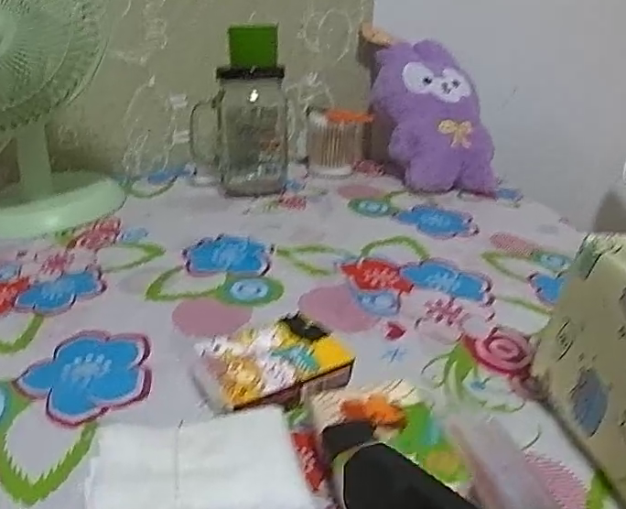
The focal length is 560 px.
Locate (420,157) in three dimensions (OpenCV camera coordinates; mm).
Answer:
(123, -114, 637)

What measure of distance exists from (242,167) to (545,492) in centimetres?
45.9

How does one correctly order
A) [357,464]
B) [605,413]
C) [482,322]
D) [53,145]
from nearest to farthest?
[357,464] → [605,413] → [482,322] → [53,145]

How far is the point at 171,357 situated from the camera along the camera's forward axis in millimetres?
322

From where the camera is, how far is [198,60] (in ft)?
2.184

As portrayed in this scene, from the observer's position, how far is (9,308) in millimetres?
374

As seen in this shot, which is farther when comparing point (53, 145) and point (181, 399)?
point (53, 145)

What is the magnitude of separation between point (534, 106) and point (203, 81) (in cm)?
48.5

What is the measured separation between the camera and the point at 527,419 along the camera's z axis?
0.281m

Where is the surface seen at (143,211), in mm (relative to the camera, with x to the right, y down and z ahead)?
(-173, -49, 565)

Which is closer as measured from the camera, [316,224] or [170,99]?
[316,224]

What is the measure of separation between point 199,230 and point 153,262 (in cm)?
7.3

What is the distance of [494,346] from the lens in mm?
347

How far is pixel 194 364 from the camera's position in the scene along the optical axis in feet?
1.035

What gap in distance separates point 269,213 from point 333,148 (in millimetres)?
161

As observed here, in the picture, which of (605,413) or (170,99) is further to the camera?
(170,99)

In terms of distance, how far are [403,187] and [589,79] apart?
434 millimetres

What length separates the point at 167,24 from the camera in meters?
0.638

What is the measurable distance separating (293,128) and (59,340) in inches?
18.55

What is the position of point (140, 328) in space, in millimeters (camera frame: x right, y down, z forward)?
(-111, 46, 351)

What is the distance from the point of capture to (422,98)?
2.119ft

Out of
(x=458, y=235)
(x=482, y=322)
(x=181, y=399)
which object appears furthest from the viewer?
(x=458, y=235)

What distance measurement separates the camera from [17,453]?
0.239 metres
